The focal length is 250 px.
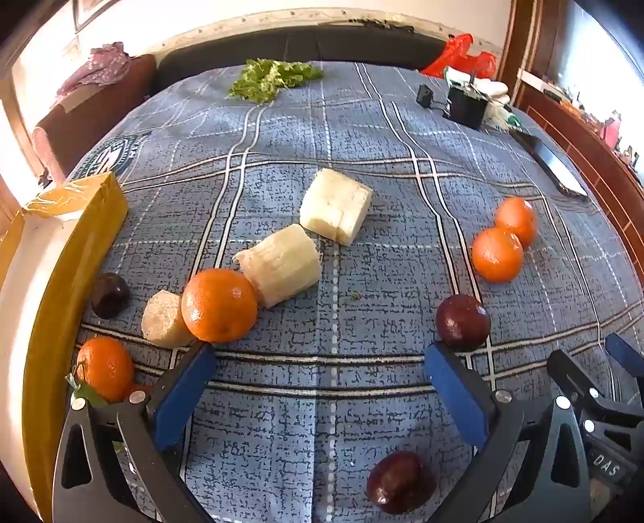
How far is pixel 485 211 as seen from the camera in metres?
0.16

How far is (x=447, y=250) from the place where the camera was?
0.468 ft

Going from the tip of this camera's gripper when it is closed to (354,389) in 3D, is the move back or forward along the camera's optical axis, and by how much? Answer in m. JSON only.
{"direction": "back", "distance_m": 0.029}

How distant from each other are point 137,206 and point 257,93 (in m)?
0.24

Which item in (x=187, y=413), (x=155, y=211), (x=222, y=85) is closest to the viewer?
(x=187, y=413)

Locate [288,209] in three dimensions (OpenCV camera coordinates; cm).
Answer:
(-2.2, -4.0, 15.9)

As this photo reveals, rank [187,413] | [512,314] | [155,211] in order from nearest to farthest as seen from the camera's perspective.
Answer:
[187,413] → [512,314] → [155,211]

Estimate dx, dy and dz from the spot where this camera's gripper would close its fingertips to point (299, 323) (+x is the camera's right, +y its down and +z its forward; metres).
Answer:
(-0.010, -0.009, -0.012)

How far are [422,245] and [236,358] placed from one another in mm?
124

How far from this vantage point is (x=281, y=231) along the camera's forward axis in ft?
0.39

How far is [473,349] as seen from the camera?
3.79 inches

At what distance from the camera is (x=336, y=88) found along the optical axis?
1.005ft

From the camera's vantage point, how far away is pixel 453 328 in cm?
9.6

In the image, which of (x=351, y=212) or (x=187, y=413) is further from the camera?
(x=351, y=212)

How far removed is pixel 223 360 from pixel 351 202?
10.2 centimetres

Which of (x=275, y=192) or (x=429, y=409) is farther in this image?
(x=275, y=192)

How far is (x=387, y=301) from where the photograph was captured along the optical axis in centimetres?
12.4

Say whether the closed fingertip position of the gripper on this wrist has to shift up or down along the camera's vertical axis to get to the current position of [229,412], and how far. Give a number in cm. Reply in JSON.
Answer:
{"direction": "down", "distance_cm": 3.0}

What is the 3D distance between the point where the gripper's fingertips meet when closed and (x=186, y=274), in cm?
8.7

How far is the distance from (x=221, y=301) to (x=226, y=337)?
0.02 m

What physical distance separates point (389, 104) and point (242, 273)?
271 millimetres

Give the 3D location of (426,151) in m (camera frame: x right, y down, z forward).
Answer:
(0.099, -0.111, 0.197)

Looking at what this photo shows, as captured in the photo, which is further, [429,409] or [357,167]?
[357,167]

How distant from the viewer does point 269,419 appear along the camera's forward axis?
9.3 cm

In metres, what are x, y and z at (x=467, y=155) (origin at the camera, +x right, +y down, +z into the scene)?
(0.152, -0.119, 0.204)

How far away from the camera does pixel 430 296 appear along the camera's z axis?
0.12 metres

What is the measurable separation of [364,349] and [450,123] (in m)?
0.27
